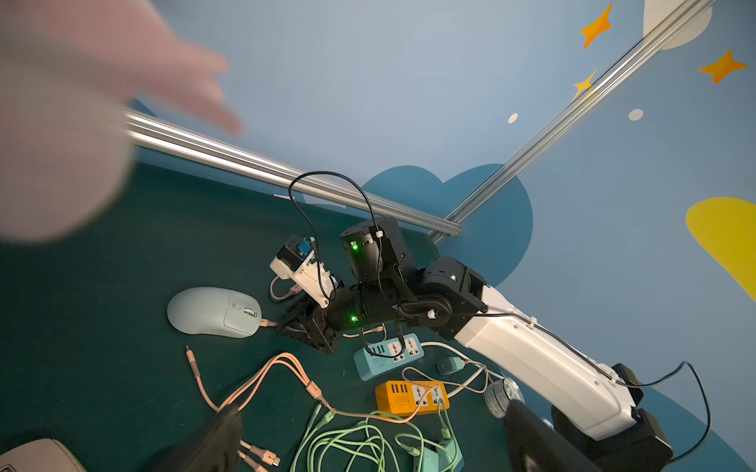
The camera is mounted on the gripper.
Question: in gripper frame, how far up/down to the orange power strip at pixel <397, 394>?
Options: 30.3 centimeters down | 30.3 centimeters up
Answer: 30.3 centimeters down

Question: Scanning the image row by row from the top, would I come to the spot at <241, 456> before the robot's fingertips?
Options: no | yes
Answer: no

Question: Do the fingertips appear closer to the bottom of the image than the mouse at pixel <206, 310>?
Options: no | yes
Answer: yes

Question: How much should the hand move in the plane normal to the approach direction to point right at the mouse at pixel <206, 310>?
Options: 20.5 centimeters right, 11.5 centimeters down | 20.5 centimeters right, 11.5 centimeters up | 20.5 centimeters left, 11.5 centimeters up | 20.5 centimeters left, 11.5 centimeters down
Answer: 20.5 centimeters left, 11.5 centimeters down

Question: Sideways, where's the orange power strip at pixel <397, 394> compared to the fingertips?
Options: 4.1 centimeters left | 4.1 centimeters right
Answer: 4.1 centimeters right

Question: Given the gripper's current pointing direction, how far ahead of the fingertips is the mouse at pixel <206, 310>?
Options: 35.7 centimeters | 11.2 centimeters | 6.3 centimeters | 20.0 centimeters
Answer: 20.0 centimeters

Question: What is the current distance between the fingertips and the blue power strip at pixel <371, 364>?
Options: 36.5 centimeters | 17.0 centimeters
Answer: 36.5 centimeters

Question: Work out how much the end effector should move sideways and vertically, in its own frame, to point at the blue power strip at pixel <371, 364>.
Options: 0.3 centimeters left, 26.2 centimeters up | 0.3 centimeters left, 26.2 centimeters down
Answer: 0.3 centimeters left, 26.2 centimeters down

